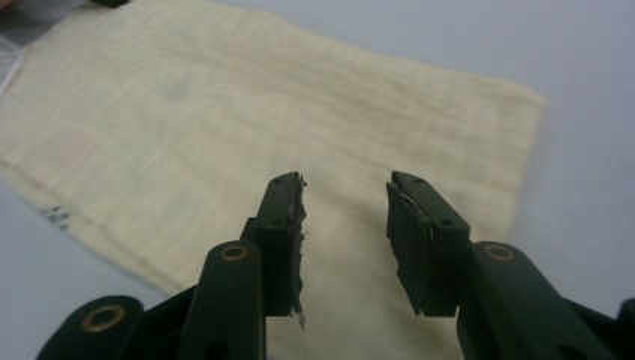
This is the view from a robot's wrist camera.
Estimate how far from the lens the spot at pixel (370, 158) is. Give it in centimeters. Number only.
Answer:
14.7
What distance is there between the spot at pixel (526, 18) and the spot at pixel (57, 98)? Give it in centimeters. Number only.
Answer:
27.6
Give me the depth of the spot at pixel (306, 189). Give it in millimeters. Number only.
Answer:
145
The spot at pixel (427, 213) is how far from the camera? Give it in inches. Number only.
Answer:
3.0
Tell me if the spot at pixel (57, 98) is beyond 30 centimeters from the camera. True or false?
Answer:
false
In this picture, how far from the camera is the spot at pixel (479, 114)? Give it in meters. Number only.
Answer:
0.148
